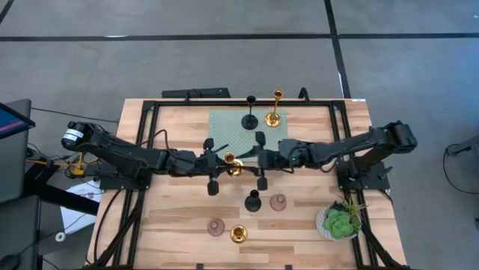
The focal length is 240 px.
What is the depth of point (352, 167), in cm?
91.0
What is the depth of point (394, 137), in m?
0.688
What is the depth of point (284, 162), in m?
0.740
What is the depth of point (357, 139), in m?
0.684
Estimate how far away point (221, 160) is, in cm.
77.9
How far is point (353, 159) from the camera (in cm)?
89.8
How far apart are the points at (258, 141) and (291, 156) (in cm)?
14.0
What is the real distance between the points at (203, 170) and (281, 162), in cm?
24.3
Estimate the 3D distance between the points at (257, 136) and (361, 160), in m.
0.410
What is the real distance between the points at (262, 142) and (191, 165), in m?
0.234
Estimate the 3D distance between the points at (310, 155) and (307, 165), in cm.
3.5
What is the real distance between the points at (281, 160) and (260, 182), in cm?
9.5
